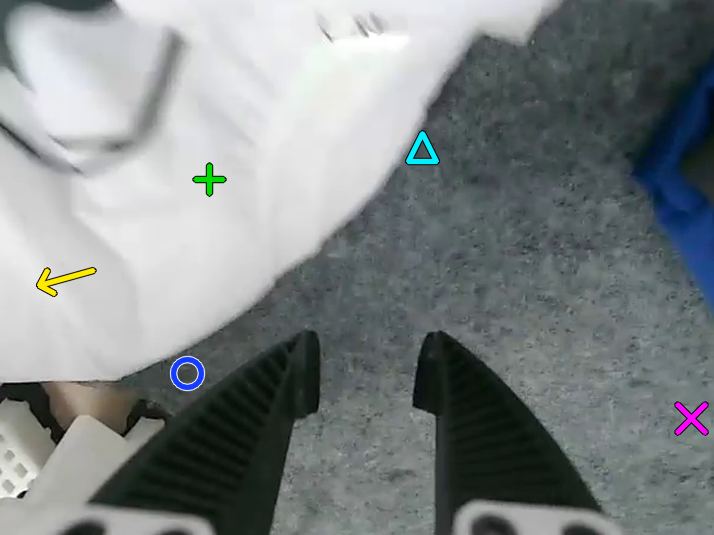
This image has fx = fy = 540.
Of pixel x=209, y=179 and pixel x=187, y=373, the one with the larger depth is pixel x=187, y=373.
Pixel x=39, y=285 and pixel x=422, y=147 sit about 15.1 cm from each other.
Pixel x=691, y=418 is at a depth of 24.0 cm.
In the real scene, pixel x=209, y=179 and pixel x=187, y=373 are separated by 8.3 cm, point to point.
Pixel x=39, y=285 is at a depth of 20.3 cm.
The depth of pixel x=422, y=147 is 18.6 cm.
